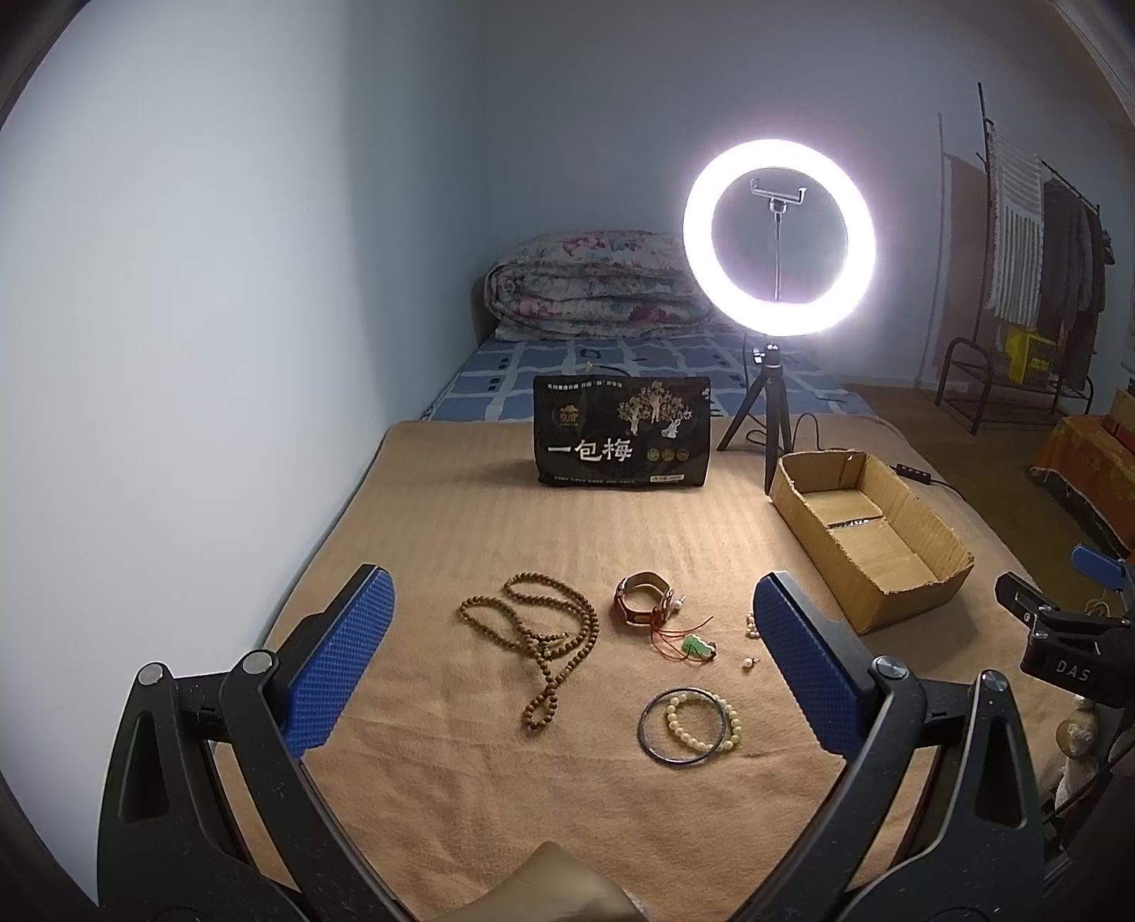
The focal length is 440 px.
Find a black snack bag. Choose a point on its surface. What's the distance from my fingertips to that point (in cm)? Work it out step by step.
Where the fingertips would meet: at (568, 561), depth ≈ 13.1 cm
Black snack bag: at (621, 432), depth ≈ 57.6 cm
Ahead = object depth − fingertip depth = 57.6 − 13.1 = 44.5 cm
Right of the fingertips ≈ 6.9 cm
Down from the fingertips ≈ -5.4 cm
Total distance = √(ahead² + right² + down²) = √(44.5² + 6.9² + (-5.4)²) = 45.4 cm
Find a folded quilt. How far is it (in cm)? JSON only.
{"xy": [596, 283], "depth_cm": 123.3}
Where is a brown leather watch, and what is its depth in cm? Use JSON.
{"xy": [642, 600], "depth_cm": 41.6}
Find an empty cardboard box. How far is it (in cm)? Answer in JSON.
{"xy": [869, 538], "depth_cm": 45.3}
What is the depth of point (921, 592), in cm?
30.7
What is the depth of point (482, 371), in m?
1.093
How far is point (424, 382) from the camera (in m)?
0.891
